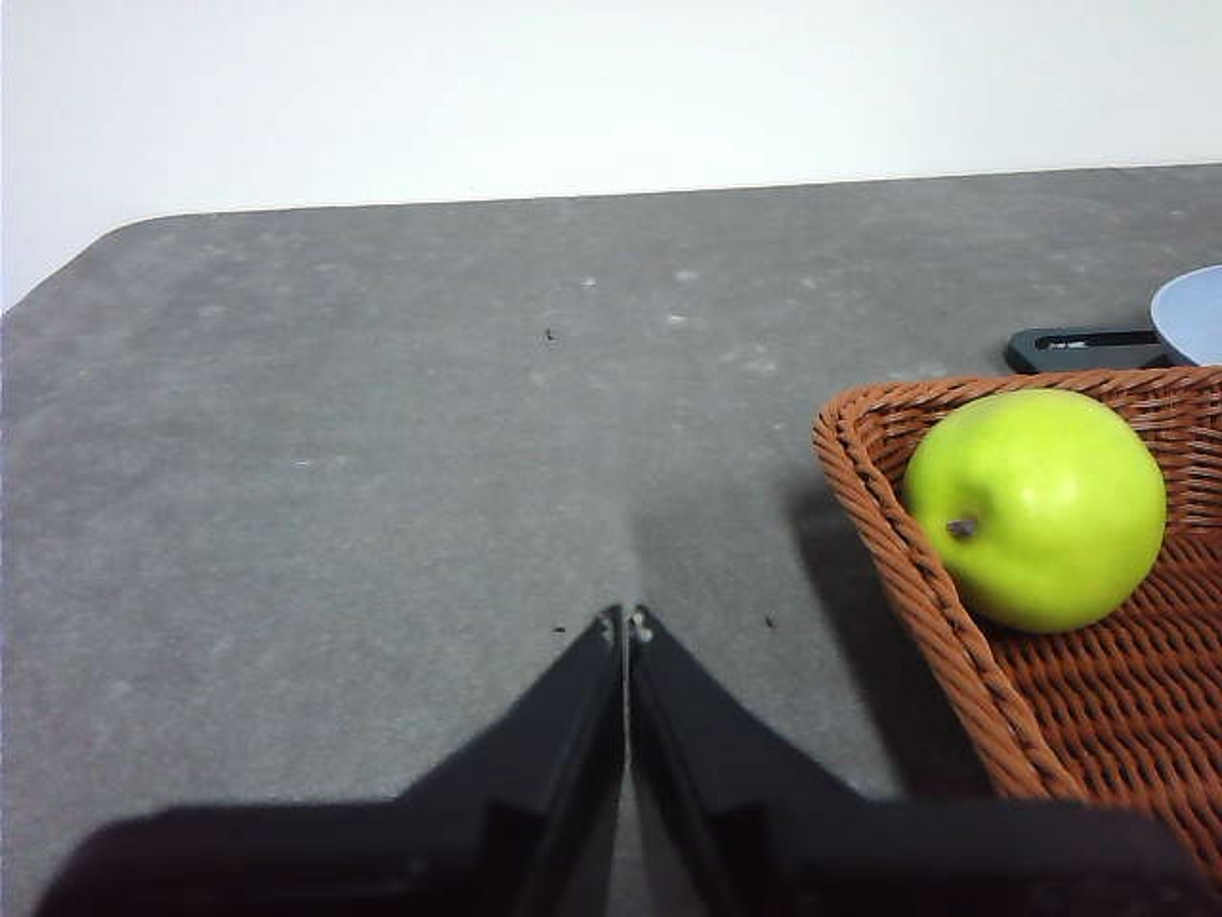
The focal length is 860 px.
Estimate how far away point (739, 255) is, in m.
0.615
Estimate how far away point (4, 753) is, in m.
0.263
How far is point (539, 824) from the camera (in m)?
0.070
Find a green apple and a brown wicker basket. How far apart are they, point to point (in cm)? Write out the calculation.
Green apple: at (1033, 488), depth ≈ 23.7 cm
Brown wicker basket: at (1100, 715), depth ≈ 25.0 cm
Gap across the image ≈ 7.0 cm
Depth gap = 25.0 - 23.7 = 1.3 cm
Total distance = sqrt(gap across the image^2 + depth gap^2) = sqrt(7.0^2 + 1.3^2) = 7.1 cm
